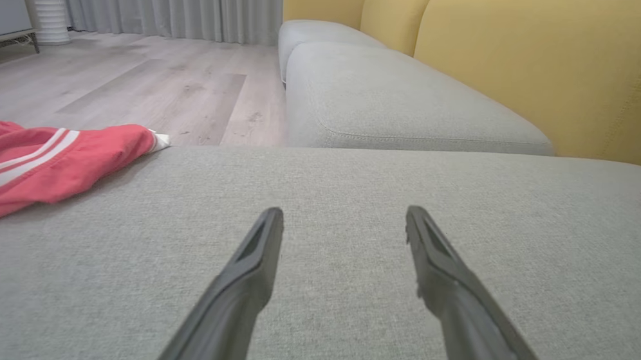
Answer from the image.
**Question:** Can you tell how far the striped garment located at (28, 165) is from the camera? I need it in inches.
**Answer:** 10.2 inches.

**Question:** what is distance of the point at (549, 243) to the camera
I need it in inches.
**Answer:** 9.9 inches.

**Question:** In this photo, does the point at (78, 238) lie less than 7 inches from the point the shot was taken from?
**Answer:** No.

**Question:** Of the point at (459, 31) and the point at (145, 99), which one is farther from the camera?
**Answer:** The point at (145, 99).

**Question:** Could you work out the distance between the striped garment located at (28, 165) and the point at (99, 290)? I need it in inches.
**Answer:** 5.7 inches.

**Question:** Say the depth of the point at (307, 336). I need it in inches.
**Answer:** 6.9 inches.

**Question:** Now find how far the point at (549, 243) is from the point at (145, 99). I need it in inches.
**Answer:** 71.1 inches.

